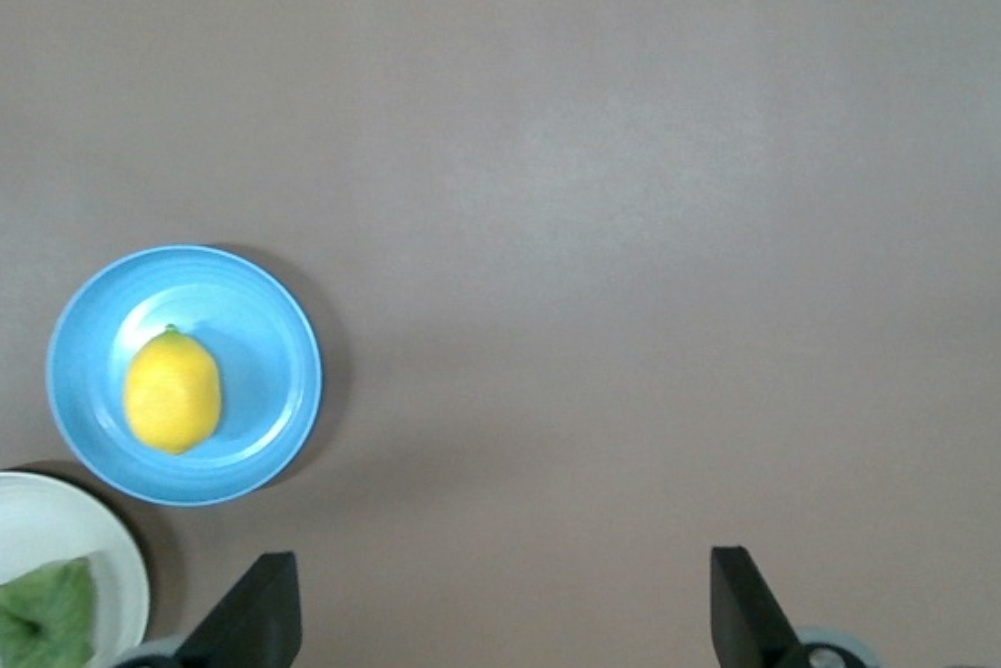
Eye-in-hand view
Determine which object is narrower in real life: the lemon or the blue plate at (200, 290).
1. the lemon
2. the blue plate
1.

The blue plate at (200, 290) stays where it is. Does the lemon need to move up or down in the image to get there?
1. down
2. up
2.

